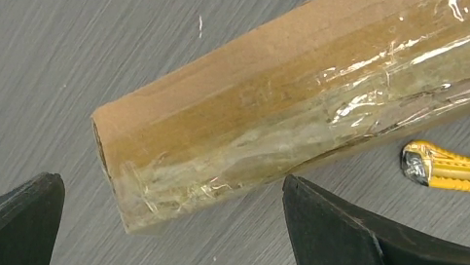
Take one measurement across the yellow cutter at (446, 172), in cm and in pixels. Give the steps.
True size ~ 2.5 cm
Endpoints: (442, 187), (452, 153)
Size in the image = sqrt((452 - 442)**2 + (187 - 153)**2) = 35 px
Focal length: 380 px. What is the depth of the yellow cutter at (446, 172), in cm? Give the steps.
Distance = focal length * true size / size in the image = 380 * 2.5 / 35 = 27.1 cm
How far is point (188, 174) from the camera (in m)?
0.17
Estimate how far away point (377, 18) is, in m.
0.14
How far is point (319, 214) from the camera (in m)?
0.11
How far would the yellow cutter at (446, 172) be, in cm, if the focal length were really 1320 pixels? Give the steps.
Distance = focal length * true size / size in the image = 1320 * 2.5 / 35 = 94.3 cm
